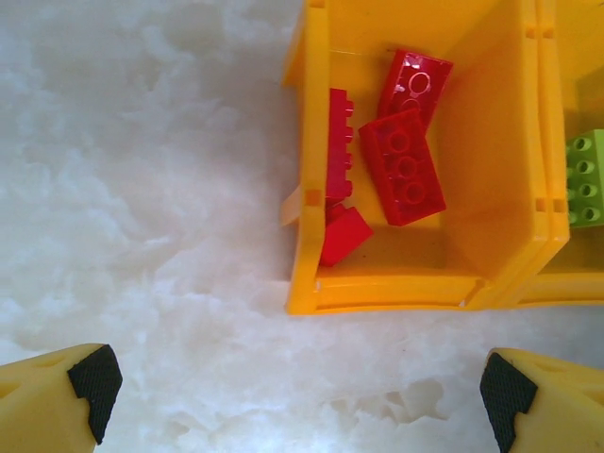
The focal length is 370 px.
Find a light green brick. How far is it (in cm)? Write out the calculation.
Pixel: (583, 148)
Edge pixels: (585, 133), (585, 226)
Span in pixels = 226 - 133 = 93 px
Actual span: about 6.3 cm
Depth = focal length * actual span / span in pixels = 370 * 6.3 / 93 = 25.1 cm
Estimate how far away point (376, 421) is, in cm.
23.3
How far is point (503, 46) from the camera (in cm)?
19.6
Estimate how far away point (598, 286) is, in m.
0.22
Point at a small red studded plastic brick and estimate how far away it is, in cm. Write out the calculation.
Pixel: (338, 189)
Edge pixels: (339, 201), (340, 90)
Span in pixels = sqrt((340 - 339)^2 + (201 - 90)^2) = 111 px
Actual span: about 6.4 cm
Depth = focal length * actual span / span in pixels = 370 * 6.4 / 111 = 21.3 cm
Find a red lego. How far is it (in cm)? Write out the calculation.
Pixel: (394, 150)
Edge pixels: (386, 117), (418, 219)
Span in pixels = sqrt((418 - 386)^2 + (219 - 117)^2) = 107 px
Actual span: about 6.4 cm
Depth = focal length * actual span / span in pixels = 370 * 6.4 / 107 = 22.1 cm
